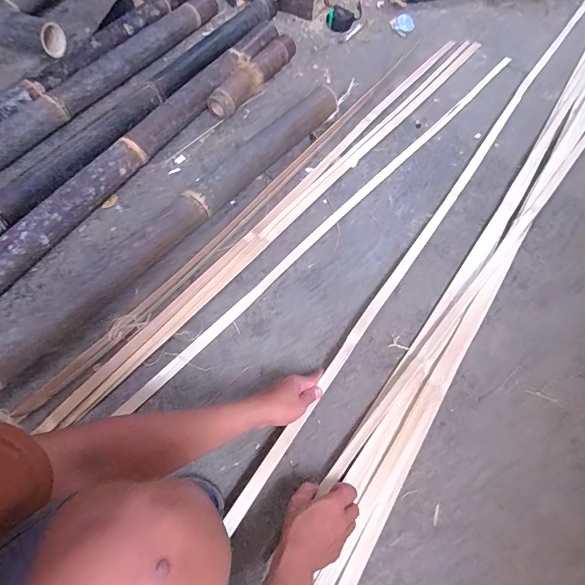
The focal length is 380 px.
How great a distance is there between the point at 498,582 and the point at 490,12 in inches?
63.56

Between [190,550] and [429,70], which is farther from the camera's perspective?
[429,70]

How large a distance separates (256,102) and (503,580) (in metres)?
1.152

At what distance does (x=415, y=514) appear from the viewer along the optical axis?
0.593 m

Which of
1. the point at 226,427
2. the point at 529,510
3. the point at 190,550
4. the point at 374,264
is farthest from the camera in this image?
the point at 374,264

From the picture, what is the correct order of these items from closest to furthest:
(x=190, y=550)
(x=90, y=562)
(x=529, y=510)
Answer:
(x=90, y=562) → (x=190, y=550) → (x=529, y=510)

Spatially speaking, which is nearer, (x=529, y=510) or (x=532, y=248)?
(x=529, y=510)

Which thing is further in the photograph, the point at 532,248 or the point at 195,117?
the point at 195,117

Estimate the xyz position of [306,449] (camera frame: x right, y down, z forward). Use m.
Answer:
(0.023, 0.264, 0.637)

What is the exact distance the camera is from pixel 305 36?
4.132 feet

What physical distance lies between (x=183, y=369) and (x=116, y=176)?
480 millimetres

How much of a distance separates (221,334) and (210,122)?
0.626 meters

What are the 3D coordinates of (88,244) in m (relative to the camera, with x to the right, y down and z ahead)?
(-0.451, -0.105, 0.834)

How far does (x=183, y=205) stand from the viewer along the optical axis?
787mm

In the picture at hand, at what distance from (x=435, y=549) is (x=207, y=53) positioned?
1.267m

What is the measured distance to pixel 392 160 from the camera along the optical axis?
3.178ft

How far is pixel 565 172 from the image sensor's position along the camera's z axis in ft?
3.010

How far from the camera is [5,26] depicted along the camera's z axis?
1057 mm

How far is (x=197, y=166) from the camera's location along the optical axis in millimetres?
943

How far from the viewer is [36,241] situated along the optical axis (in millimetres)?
761

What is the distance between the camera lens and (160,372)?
0.691 m

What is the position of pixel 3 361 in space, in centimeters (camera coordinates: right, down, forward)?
(-48.2, 11.6, 63.0)

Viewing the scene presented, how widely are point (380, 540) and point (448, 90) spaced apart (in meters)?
1.147
